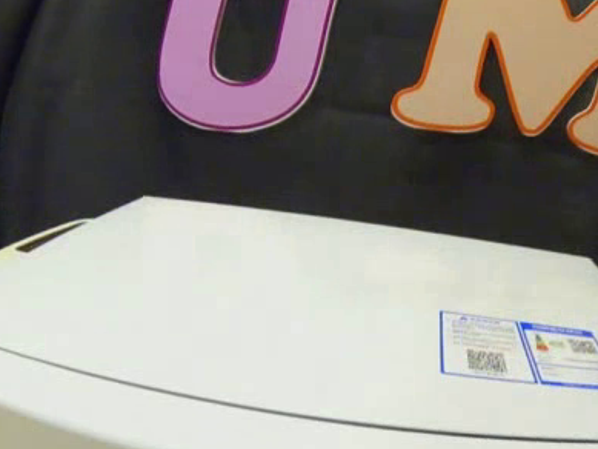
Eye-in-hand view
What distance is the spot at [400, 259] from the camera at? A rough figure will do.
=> roughly 295 mm
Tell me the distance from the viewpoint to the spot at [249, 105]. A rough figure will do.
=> roughly 642 mm
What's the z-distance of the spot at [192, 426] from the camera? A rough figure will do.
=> roughly 151 mm
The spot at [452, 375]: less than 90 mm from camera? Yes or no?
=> no
